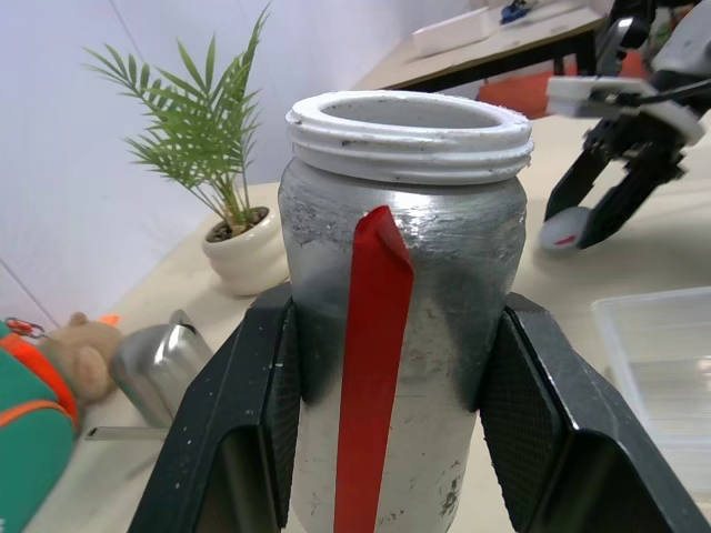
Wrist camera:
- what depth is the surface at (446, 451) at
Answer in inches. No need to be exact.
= 3
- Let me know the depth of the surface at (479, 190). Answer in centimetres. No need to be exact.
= 7
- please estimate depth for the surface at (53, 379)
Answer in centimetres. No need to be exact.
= 41
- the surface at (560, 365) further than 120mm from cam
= No
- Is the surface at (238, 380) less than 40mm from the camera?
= No
